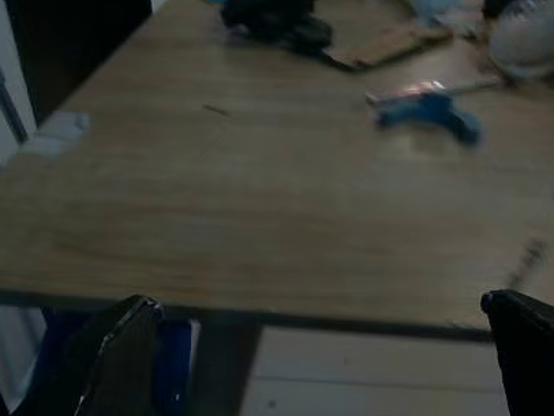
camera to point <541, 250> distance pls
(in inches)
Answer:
Estimated at 10.5in.
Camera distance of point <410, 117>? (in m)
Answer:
Maybe 0.392m.
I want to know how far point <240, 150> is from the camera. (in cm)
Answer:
I'd estimate 34.8cm.
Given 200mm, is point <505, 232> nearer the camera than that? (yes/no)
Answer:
No.
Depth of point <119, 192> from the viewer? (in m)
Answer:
It's 0.304m away.
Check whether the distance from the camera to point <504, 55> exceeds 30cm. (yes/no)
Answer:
Yes.
